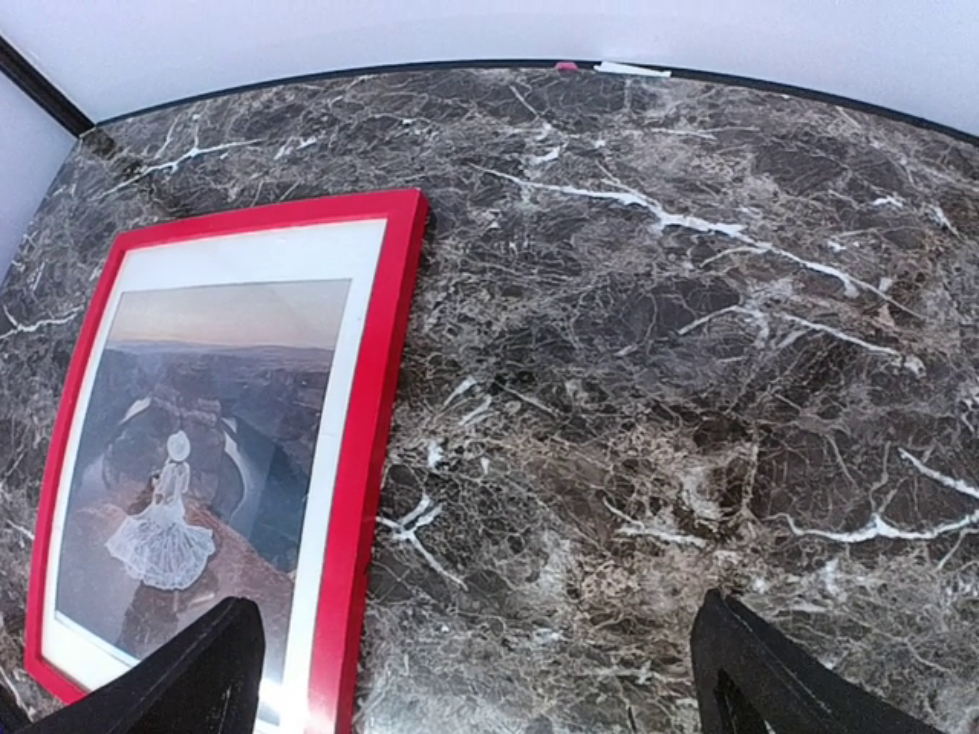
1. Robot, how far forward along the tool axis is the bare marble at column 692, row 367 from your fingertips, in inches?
Approx. 7.6 in.
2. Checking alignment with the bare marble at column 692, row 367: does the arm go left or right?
Right.
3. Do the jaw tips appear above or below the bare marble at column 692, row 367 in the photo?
Below.
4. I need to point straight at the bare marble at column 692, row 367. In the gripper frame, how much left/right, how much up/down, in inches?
4.8 in to the right; 1.3 in down.
